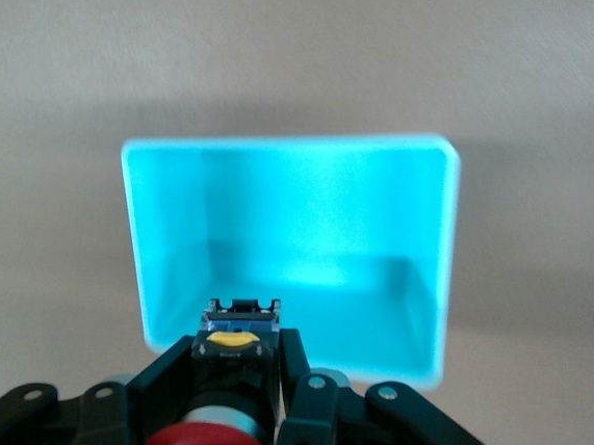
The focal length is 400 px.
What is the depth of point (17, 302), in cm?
32.7
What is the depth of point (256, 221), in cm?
25.1
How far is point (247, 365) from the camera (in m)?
0.121
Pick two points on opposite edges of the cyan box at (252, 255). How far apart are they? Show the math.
Physical size ≈ 15.0 cm
Edge pixels: (134, 252), (450, 262)
Apparent size = √((450 − 134)² + (262 − 252)²) = 316 px
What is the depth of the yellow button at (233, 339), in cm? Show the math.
Physical size ≈ 1.7 cm
Edge pixels: (207, 339), (259, 339)
Apparent size = 259 − 207 = 52 px
Distance from the camera = focal length × physical size / apparent size = 400 × 1.7 / 52 = 13.1 cm
